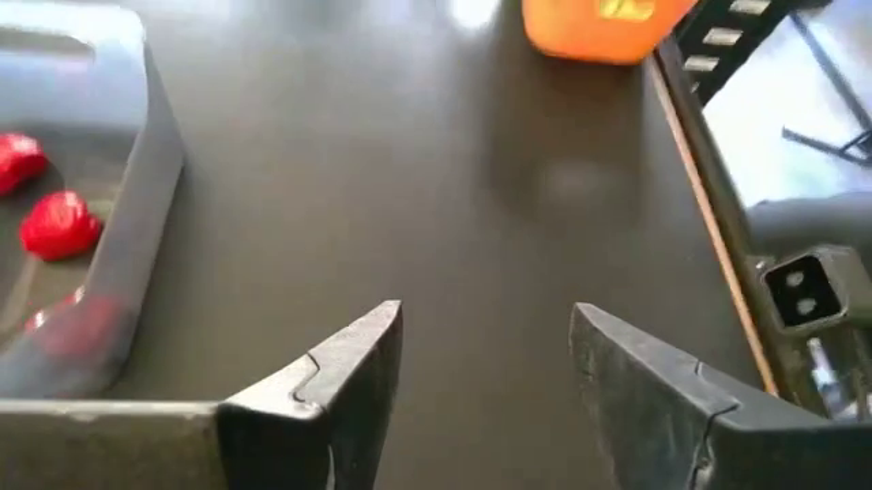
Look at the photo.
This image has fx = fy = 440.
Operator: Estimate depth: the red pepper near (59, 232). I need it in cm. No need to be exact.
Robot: The red pepper near (59, 232) sits about 23 centimetres away.
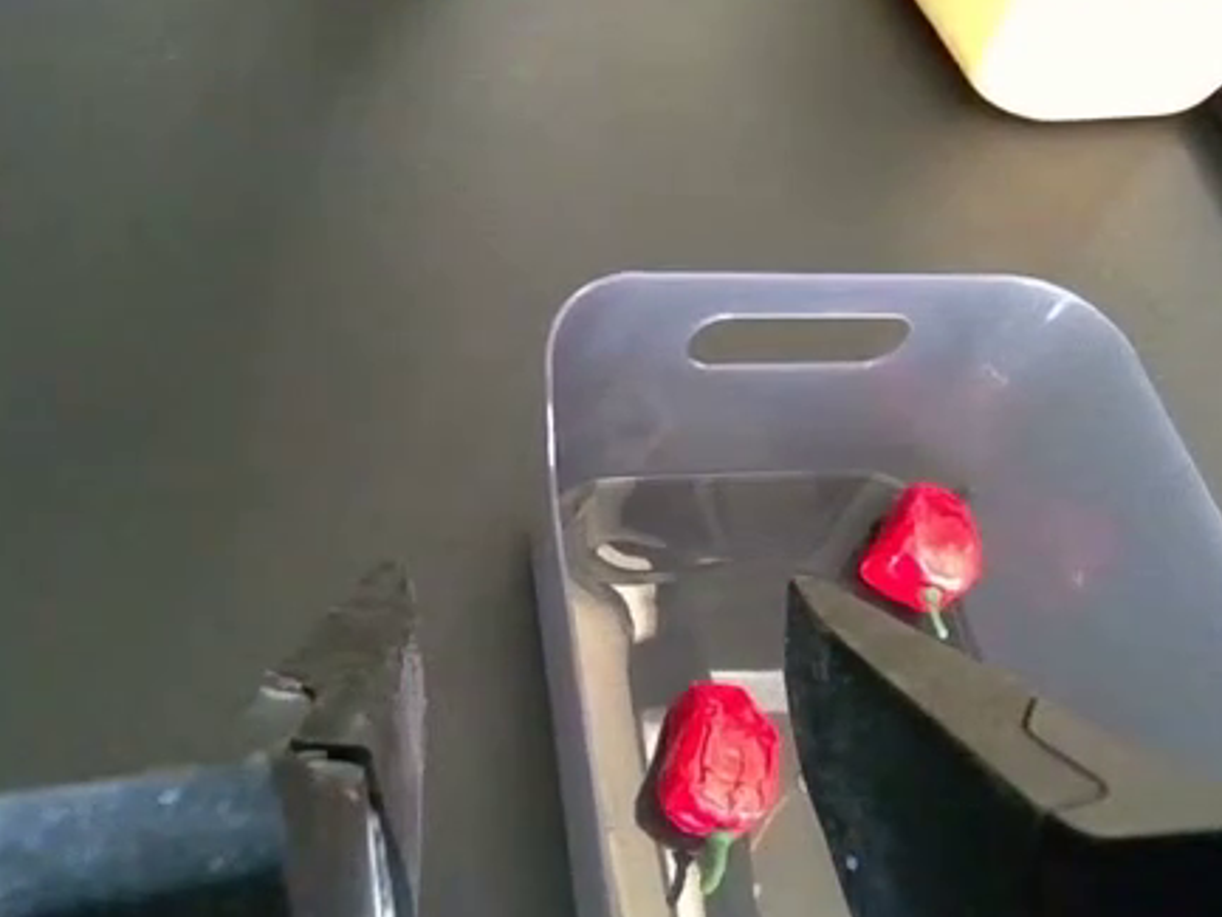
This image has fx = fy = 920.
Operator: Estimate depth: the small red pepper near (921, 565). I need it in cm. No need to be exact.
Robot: The small red pepper near (921, 565) sits about 25 centimetres away.
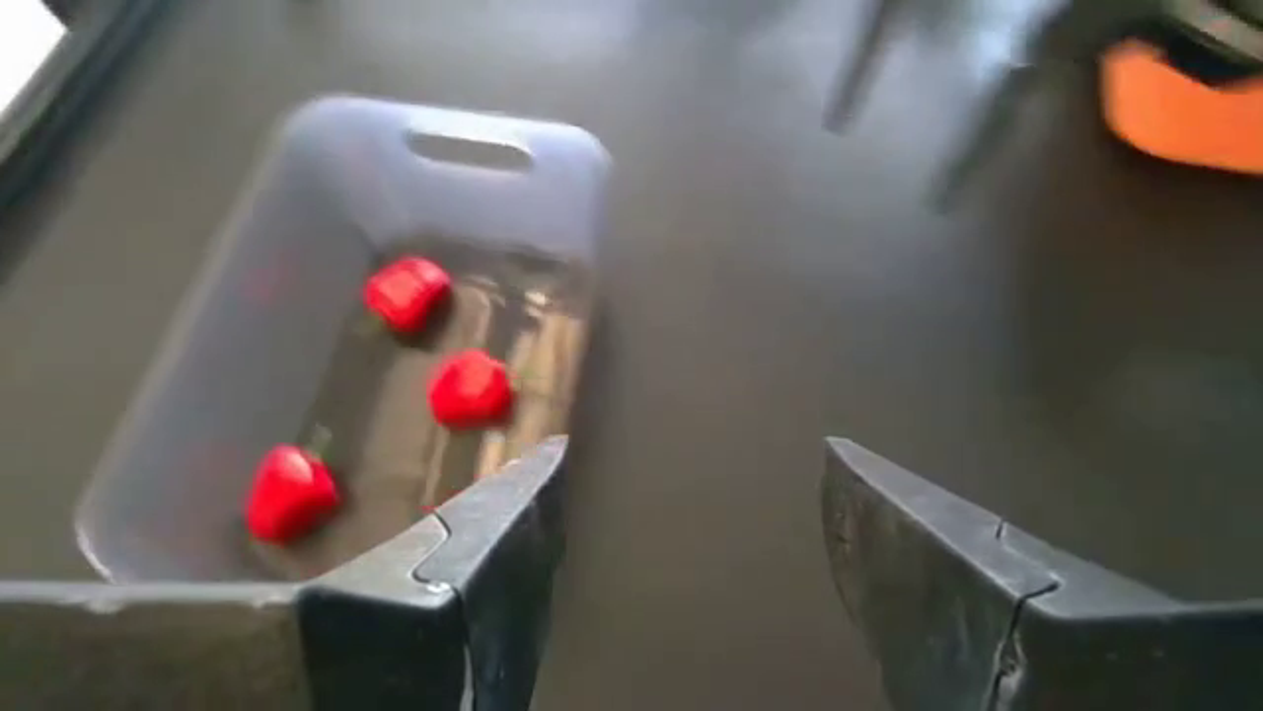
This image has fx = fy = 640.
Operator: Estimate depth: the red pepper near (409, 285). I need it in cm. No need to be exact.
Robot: The red pepper near (409, 285) sits about 29 centimetres away.
